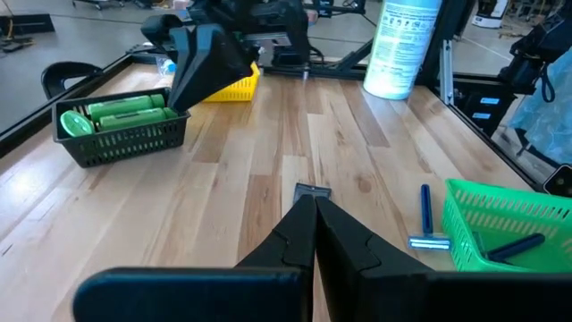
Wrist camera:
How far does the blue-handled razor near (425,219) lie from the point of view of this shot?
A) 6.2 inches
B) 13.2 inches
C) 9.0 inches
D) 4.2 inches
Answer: B) 13.2 inches
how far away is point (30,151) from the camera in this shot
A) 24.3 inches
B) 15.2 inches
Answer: B) 15.2 inches
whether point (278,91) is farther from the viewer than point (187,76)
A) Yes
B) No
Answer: A) Yes
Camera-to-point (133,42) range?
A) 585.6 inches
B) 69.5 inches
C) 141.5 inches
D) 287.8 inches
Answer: C) 141.5 inches
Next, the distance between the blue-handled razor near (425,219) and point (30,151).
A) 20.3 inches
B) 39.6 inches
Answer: A) 20.3 inches
